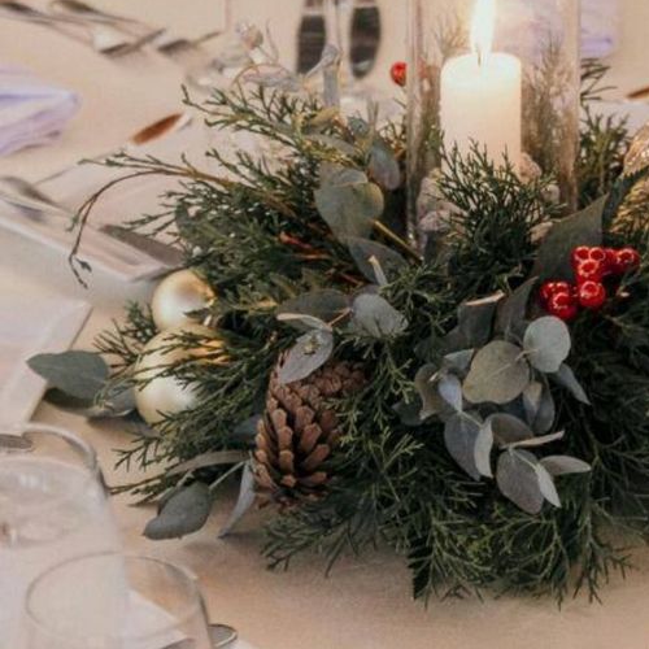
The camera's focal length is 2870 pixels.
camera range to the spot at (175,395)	141 cm
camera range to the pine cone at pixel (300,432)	133 cm
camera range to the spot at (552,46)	142 cm
